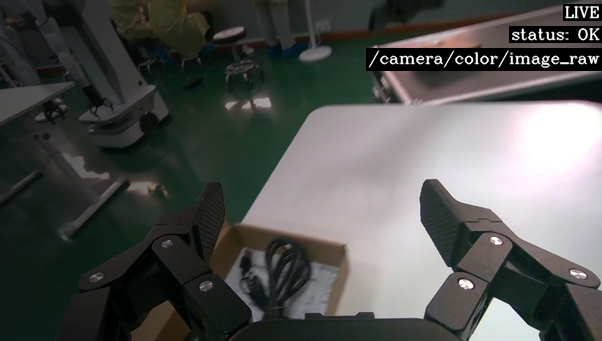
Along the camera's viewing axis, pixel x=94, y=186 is 2.1 m out.
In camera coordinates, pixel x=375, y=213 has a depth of 0.5 m.
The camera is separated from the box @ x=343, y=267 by 0.4 m.
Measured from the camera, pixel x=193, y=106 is 2.7 m away.
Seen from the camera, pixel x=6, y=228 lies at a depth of 1.9 m.
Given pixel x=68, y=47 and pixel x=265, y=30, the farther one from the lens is pixel x=265, y=30.
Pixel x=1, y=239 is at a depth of 1.8 m.
